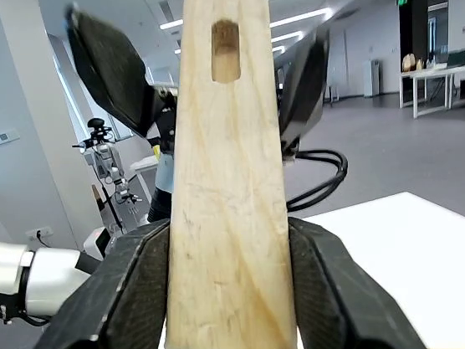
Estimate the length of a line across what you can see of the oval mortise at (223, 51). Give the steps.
Physical size ≈ 1.2 cm
Opposite edges: (212, 51), (238, 51)
Apparent size = 238 − 212 = 26 px
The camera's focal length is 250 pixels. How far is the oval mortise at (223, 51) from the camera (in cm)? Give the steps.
Distance from the camera = focal length × physical size / apparent size = 250 × 1.2 / 26 = 11.5 cm
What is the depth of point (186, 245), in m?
0.083
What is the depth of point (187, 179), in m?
0.091
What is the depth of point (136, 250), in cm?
7.2
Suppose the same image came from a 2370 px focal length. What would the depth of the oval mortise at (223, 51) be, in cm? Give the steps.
Distance from the camera = focal length × physical size / apparent size = 2370 × 1.2 / 26 = 109.4 cm
